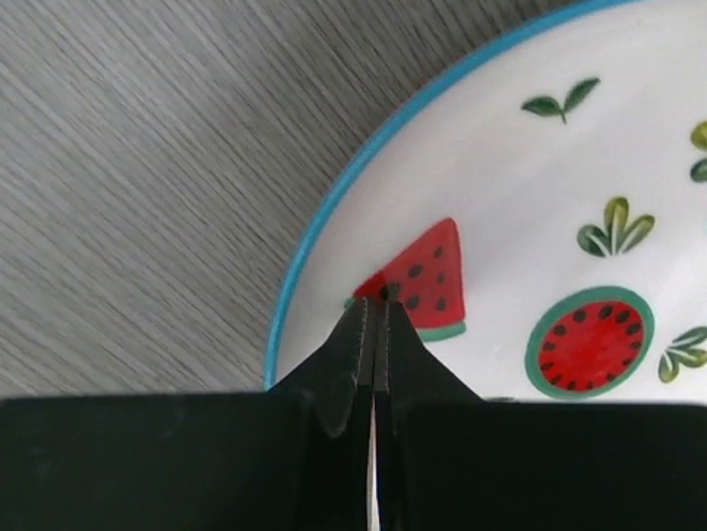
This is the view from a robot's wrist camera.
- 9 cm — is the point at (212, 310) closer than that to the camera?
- No
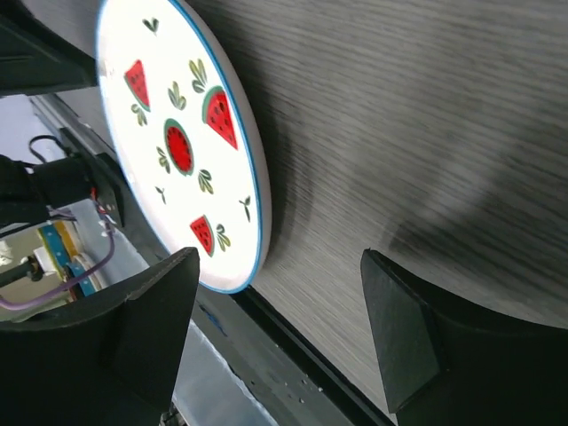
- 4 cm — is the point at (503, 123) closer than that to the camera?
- No
